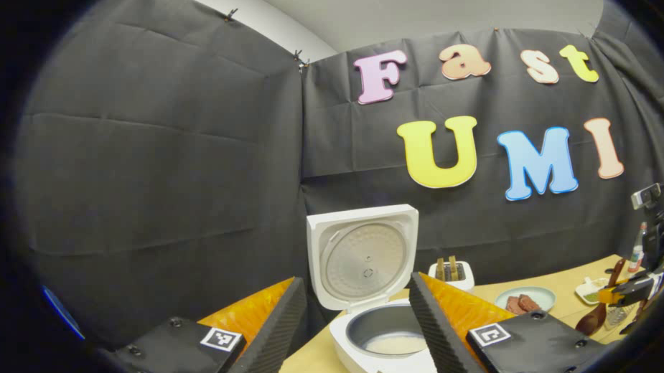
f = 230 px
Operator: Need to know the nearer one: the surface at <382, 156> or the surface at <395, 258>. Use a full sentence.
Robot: From the camera's viewpoint, the closer of the surface at <382, 156> and the surface at <395, 258> is the surface at <395, 258>.
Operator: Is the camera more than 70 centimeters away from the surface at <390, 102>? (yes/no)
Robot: Yes.
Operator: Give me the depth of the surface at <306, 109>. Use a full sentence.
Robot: The surface at <306, 109> sits 131.4 centimeters from the camera.
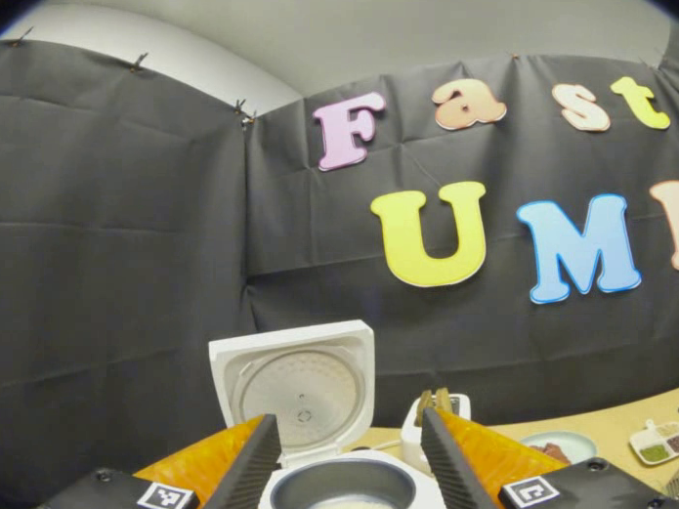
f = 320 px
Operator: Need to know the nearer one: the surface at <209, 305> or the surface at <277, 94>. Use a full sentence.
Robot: From the camera's viewpoint, the closer of the surface at <209, 305> and the surface at <277, 94> is the surface at <209, 305>.
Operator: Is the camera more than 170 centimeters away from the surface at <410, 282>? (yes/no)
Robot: No.
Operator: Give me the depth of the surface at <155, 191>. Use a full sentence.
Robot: The surface at <155, 191> sits 90.1 centimeters from the camera.
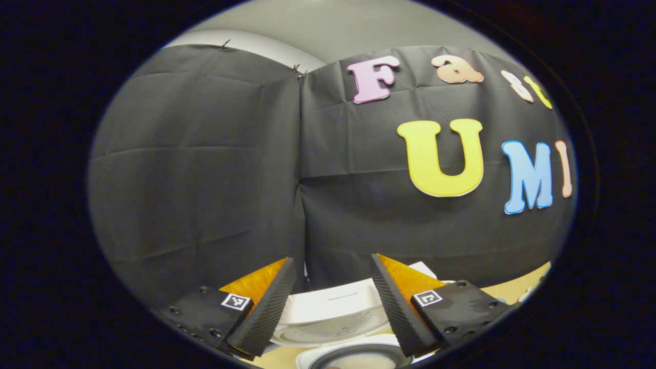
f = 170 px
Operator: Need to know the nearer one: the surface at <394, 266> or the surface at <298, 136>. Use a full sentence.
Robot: From the camera's viewpoint, the closer of the surface at <394, 266> and the surface at <298, 136> is the surface at <394, 266>.
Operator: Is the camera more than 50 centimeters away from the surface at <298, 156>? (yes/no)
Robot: Yes.
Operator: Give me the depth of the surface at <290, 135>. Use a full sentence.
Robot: The surface at <290, 135> sits 85.4 centimeters from the camera.
